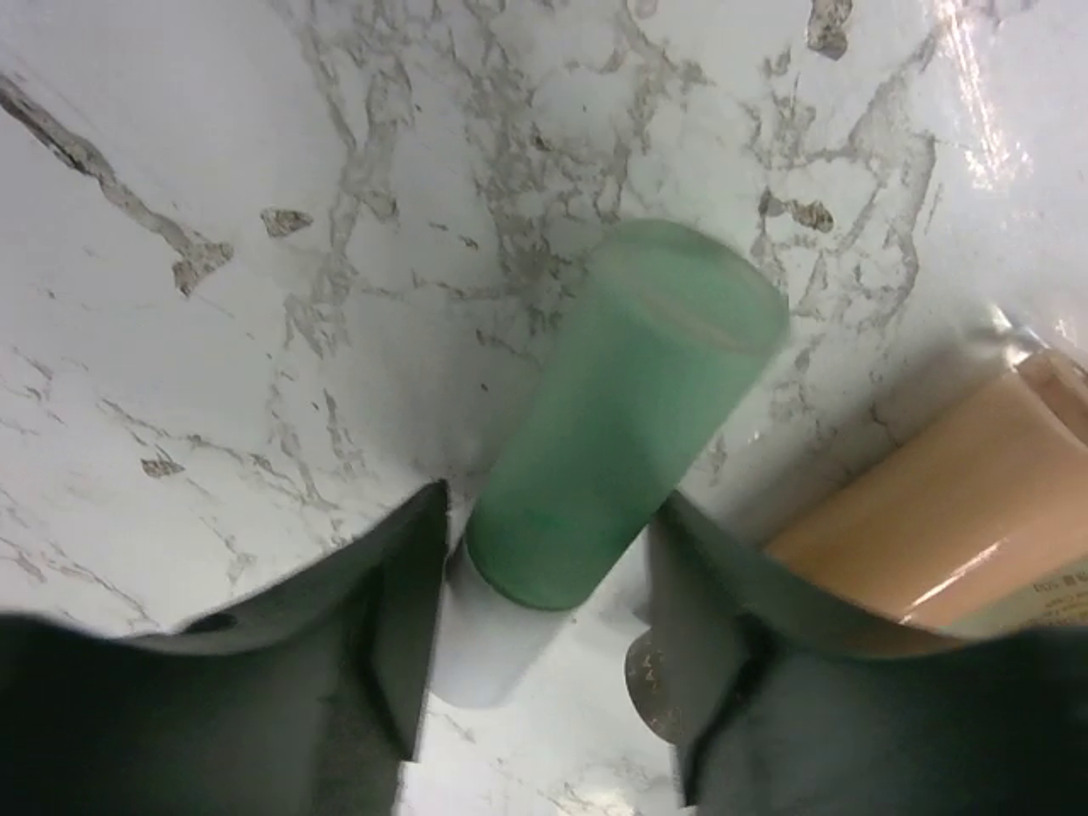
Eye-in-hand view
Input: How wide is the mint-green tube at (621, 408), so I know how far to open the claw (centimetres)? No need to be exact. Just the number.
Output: 3
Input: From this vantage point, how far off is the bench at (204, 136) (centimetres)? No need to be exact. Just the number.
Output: 11
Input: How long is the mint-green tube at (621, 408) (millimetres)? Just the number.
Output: 76
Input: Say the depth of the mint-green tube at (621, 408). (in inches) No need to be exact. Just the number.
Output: 4
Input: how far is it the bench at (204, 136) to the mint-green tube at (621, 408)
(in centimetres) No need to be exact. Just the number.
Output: 8
